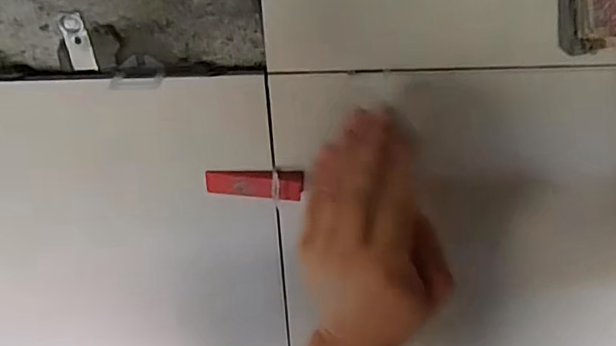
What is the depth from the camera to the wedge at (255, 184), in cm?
38.9
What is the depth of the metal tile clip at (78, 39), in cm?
32.8
